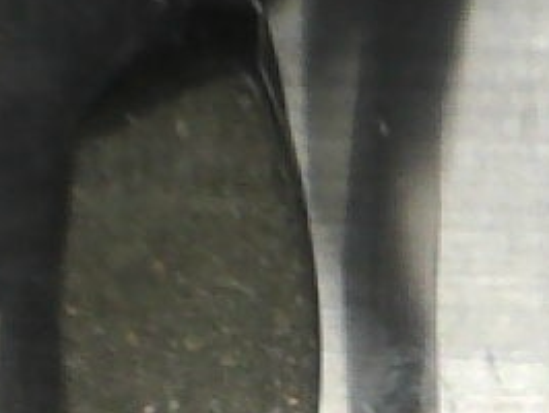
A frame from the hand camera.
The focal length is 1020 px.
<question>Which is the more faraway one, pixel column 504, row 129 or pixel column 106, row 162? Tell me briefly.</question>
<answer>Pixel column 504, row 129 is deeper.</answer>
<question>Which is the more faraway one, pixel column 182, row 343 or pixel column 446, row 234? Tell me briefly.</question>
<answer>Pixel column 446, row 234 is deeper.</answer>
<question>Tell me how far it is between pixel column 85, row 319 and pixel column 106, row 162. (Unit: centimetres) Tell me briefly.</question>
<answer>roughly 2.1 cm</answer>
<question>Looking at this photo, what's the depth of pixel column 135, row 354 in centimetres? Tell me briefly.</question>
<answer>13.0 cm.</answer>
